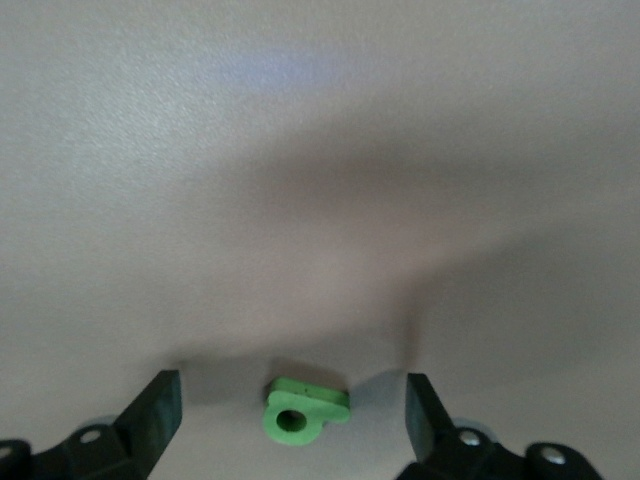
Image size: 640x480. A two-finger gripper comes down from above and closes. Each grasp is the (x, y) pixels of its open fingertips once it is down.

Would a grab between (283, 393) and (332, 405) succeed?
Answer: No

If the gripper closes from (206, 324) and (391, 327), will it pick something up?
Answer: No

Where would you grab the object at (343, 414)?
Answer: [[288, 455], [321, 363]]

